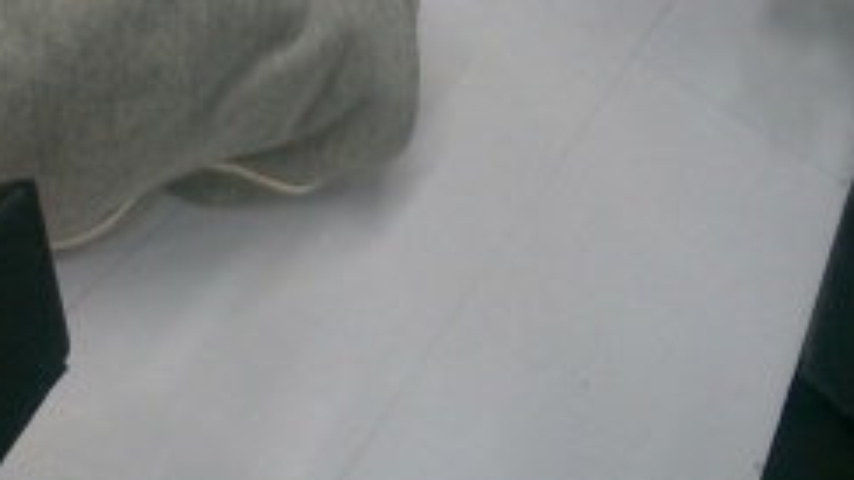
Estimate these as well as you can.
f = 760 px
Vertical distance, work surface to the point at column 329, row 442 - 0 mm
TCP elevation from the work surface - 121 mm
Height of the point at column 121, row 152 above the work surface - 50 mm
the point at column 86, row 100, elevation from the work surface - 65 mm
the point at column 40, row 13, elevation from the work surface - 80 mm
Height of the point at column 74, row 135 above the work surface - 57 mm
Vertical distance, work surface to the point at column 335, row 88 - 48 mm
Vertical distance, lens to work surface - 207 mm
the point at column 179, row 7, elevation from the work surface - 80 mm
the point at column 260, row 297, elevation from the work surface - 0 mm
